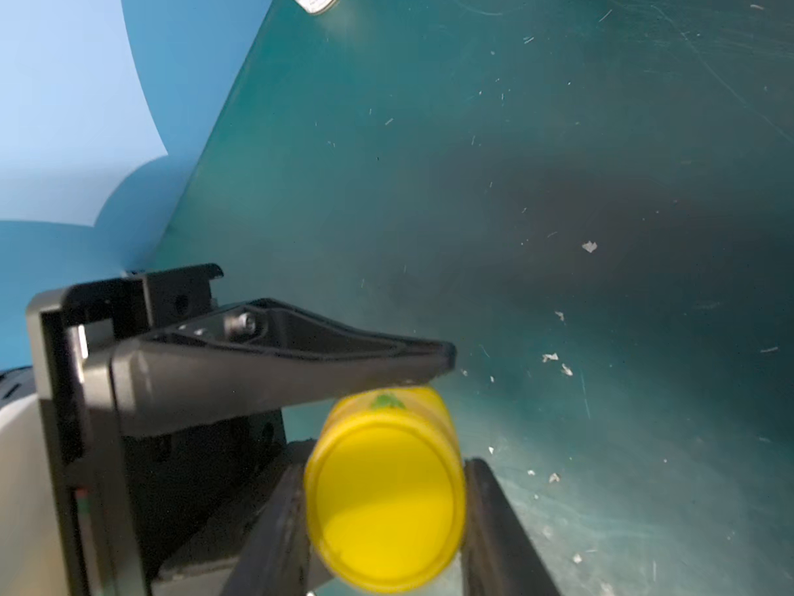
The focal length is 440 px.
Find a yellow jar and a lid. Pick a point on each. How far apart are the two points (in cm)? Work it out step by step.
Yellow jar: pixel (387, 410), depth ≈ 8.5 cm
Lid: pixel (383, 508), depth ≈ 8.2 cm
Offset in the image plane ≈ 1.6 cm
Depth offset = 8.5 − 8.2 = 0.3 cm
Straight-line distance = √(offset in the image plane² + depth offset²) = √(1.6² + 0.3²) = 1.6 cm
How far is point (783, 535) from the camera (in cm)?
16.7
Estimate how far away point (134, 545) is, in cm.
10.8
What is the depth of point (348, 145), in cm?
39.0
